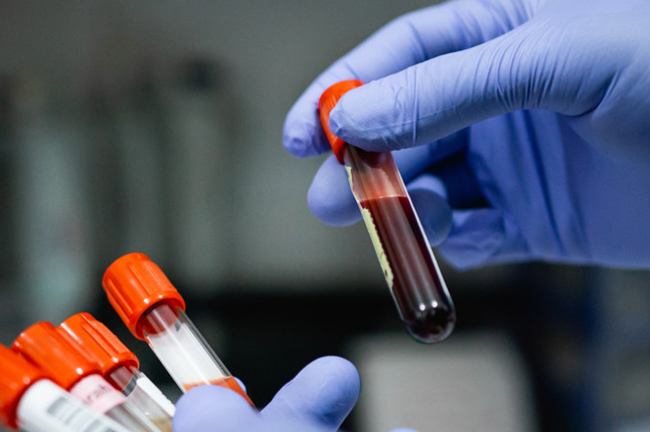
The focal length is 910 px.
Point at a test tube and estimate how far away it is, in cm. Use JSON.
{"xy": [394, 231], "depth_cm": 23.6}
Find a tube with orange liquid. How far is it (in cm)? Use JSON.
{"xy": [61, 421], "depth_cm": 21.7}
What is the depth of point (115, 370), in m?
0.248
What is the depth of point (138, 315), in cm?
25.2
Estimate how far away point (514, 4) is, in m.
0.329
